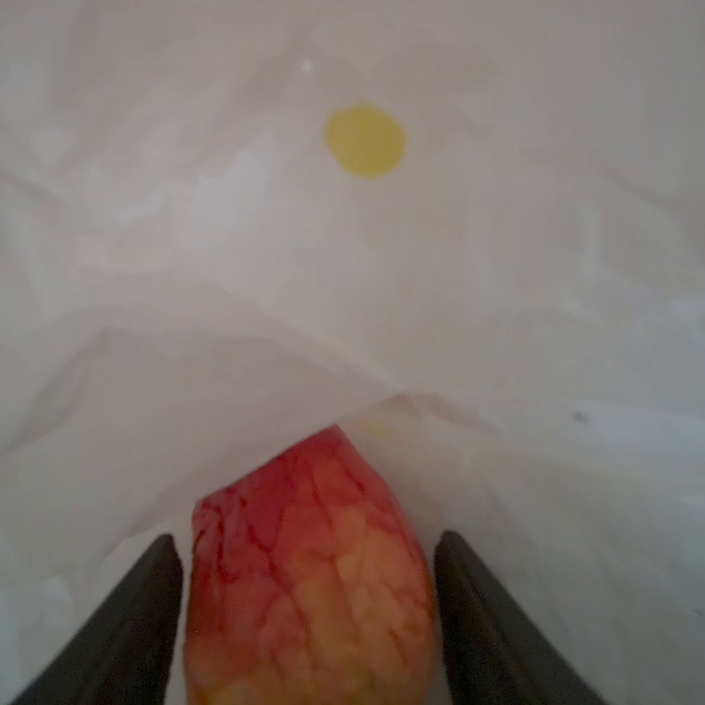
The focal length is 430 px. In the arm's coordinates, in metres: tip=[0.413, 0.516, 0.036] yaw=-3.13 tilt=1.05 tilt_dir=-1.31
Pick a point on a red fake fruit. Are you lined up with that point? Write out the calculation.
Red fake fruit: pixel (313, 592)
Spot straight below the gripper: (302, 558)
Gap right in the picture ≈ 0.007 m
Gap up in the picture ≈ -0.006 m
Picture right, in the arm's axes = (cos(yaw), sin(yaw)) = (cos(-3.13), sin(-3.13)) = (-1.000, -0.012)
Picture up, in the arm's axes = (-sin(yaw), cos(yaw)) = (0.012, -1.000)
Move = gap right × picture right + gap up × picture up = 0.007 × (-1.000, -0.012) + (-0.006) × (0.012, -1.000) = (-0.007, 0.006) m
New position = tip + move = (0.413, 0.516) + (-0.007, 0.006) = (0.406, 0.522) m
Distance to move = √((-0.007)² + 0.006²) = 0.009 m
Lined up (within 0.02 m)? 0.009 < 0.02, so yes
